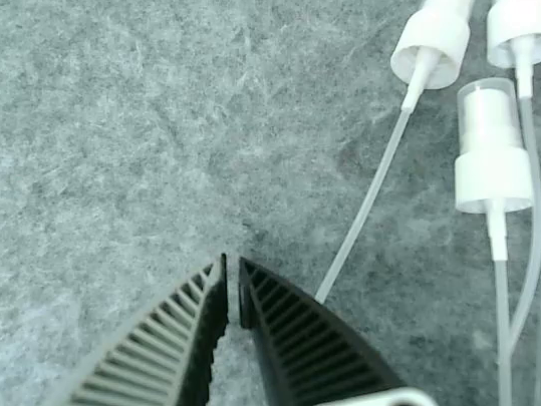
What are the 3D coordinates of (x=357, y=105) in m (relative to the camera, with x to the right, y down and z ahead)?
(0.030, -0.033, 0.154)

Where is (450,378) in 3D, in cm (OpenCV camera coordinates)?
(5.3, 5.2, 13.1)

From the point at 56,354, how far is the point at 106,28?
11.4 cm

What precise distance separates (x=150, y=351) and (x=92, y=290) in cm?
6.0

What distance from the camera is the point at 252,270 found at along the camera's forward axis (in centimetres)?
13.0

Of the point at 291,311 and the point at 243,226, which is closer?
the point at 291,311

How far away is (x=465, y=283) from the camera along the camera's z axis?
0.451ft

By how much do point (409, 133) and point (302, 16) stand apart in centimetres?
5.7

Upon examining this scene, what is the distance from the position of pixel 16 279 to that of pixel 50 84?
0.226ft

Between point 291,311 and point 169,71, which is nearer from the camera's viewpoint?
point 291,311

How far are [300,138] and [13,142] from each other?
0.327 feet

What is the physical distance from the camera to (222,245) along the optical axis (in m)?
0.146

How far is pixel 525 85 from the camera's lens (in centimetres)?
14.2

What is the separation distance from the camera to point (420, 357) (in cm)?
13.3

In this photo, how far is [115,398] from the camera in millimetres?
81

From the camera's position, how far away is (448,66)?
5.67 inches

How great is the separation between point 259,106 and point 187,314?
7.9cm

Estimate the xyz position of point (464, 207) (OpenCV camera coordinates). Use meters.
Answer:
(0.058, 0.001, 0.136)

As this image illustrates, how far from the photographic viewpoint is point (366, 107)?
15.4 cm

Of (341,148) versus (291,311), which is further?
(341,148)

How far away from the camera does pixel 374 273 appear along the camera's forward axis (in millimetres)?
140
